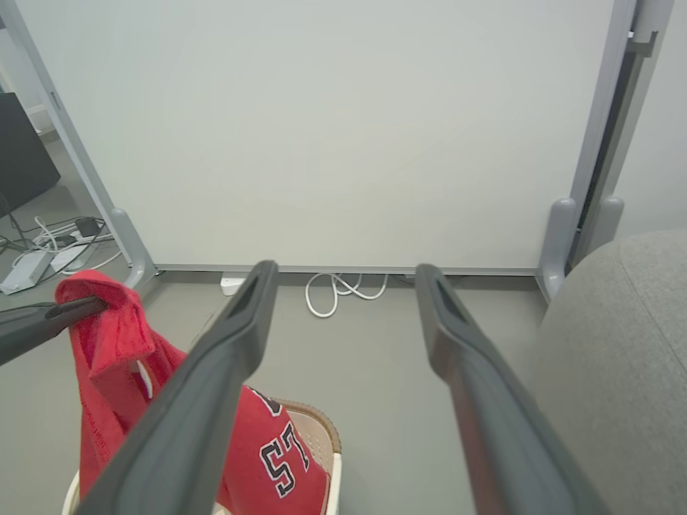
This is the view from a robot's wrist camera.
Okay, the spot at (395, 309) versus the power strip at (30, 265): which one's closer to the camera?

the spot at (395, 309)

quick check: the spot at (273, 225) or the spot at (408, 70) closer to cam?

the spot at (408, 70)

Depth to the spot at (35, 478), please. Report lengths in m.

0.562 m

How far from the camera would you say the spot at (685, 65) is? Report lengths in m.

0.461 m

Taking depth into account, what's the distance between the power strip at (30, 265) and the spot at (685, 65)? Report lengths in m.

1.634 m

